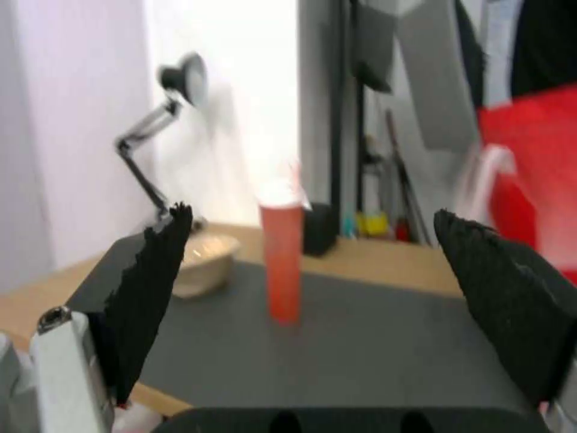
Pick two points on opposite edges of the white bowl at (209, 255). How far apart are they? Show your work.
Actual size ≈ 15.1 cm
Edges: (197, 295), (216, 234)
Size in pixels = √((216 - 197)² + (295 - 234)²) = 64 px
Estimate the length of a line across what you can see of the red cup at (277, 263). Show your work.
Actual size ≈ 6.2 cm
Edges: (265, 264), (299, 262)
Size in pixels = √((299 - 265)² + (264 - 262)²) = 34 px
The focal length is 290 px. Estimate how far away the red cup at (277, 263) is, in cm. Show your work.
Depth = focal length · actual size / size in pixels = 290 · 6.2 / 34 = 52.9 cm
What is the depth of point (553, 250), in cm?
29.3
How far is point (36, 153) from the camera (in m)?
1.082
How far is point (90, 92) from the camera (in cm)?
113.3
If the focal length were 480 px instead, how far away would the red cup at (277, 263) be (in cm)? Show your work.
Depth = focal length · actual size / size in pixels = 480 · 6.2 / 34 = 87.5 cm
